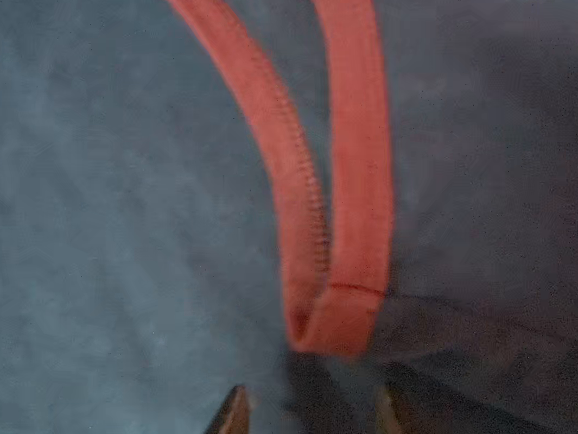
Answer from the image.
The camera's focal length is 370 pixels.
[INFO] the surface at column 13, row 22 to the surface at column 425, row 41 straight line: 16.2 cm
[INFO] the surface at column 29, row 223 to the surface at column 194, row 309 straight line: 7.2 cm
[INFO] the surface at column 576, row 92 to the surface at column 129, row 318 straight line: 15.7 cm
